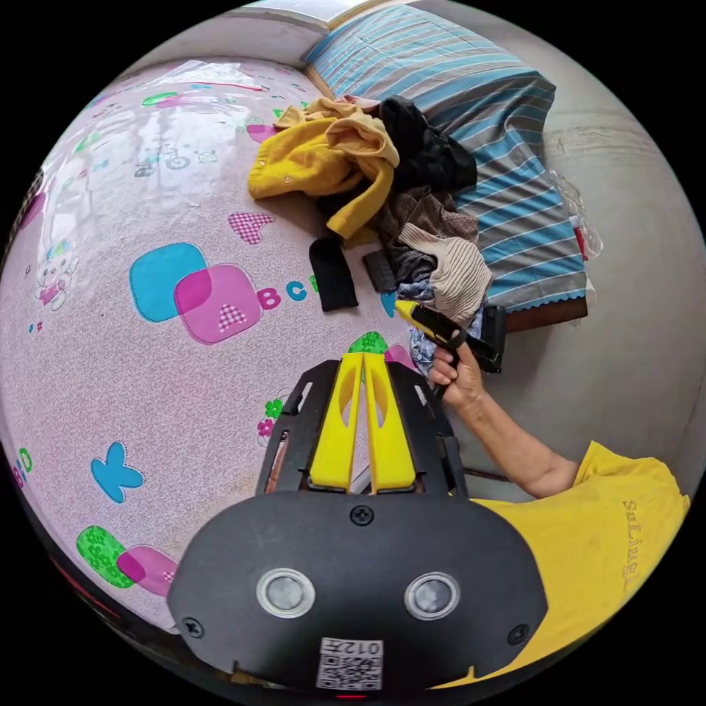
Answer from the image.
Tell me the distance from the viewpoint to the black sleeve located at x=332, y=273. -> About 45.2 cm
Which is farther away in this picture, the surface at x=394, y=209 or the surface at x=199, y=444? -> The surface at x=394, y=209
Tell me the distance from the viewpoint to the surface at x=470, y=247. -> About 54.2 cm
Tell me the distance between the surface at x=199, y=444 and the black sleeve located at x=332, y=273. -> About 42.9 cm
How far does the surface at x=229, y=493 lie from the point of view of this shot? -> About 26.1 cm
i need the depth for the surface at x=234, y=263 -> About 31.7 cm
please estimate depth for the surface at x=314, y=532 -> About 4.3 cm
